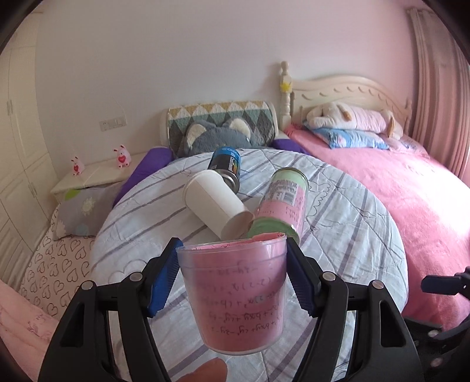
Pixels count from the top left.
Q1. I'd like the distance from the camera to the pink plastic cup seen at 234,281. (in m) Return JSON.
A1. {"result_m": 0.080}

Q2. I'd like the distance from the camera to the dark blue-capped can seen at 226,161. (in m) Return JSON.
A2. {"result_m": 0.328}

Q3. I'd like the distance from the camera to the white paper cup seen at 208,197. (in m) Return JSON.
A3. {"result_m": 0.243}

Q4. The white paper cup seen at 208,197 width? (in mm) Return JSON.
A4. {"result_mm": 58}

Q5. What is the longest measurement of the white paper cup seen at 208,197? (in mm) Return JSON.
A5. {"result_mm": 109}

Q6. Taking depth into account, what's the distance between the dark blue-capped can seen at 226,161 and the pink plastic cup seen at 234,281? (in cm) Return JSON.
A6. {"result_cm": 26.9}

